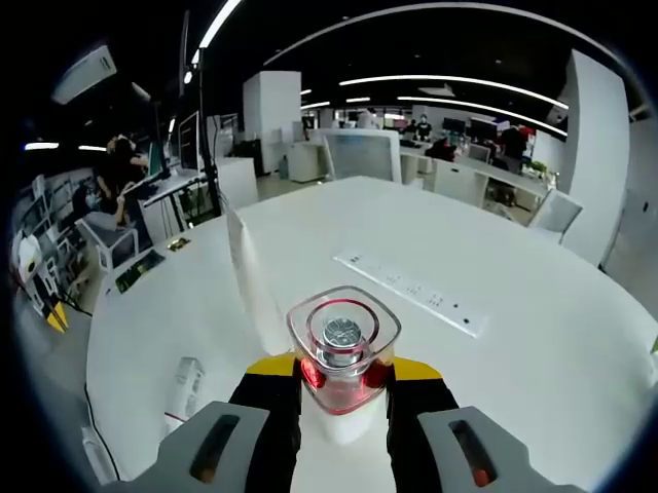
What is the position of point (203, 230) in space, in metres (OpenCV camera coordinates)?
(-0.403, -0.079, 0.534)

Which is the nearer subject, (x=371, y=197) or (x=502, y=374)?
(x=502, y=374)

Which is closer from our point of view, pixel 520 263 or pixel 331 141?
pixel 520 263

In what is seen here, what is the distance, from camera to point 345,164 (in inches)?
44.75

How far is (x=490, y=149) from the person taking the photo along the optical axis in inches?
121.62

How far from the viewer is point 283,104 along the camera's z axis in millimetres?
3792

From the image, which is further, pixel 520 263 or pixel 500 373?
pixel 520 263

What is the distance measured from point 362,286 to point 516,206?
441.7cm

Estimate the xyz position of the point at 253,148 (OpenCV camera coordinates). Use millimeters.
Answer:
(-1984, -2441, 4121)

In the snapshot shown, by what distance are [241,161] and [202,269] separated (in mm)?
1773

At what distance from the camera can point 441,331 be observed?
266mm

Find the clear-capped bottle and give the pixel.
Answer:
(344,344)

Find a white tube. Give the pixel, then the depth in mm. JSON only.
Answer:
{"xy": [249, 278], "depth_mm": 144}

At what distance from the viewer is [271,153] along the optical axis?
422.1cm

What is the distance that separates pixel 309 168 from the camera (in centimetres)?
369.0

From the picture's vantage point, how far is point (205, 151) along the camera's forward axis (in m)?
0.675

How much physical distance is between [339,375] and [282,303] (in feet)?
0.844

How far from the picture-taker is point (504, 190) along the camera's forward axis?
2.803 meters

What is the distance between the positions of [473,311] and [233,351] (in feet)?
1.150
